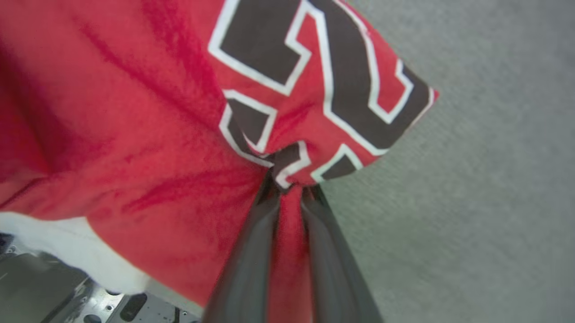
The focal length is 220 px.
range to the point at column 473, row 237: 129 millimetres
the point at column 484, row 284 depth: 139 millimetres
sensor-to-point at column 528, row 265 distance: 141 millimetres
lens-to-point at column 515, row 187 distance: 126 millimetres
